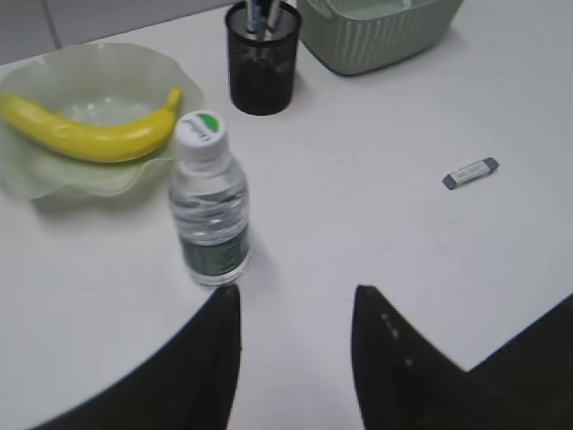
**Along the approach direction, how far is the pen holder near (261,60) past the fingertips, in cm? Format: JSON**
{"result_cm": 38.3}

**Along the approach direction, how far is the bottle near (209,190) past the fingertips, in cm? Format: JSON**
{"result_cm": 17.2}

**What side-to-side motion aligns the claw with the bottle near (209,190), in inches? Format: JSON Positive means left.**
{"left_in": 2.1}

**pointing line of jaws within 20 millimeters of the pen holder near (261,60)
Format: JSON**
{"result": false}

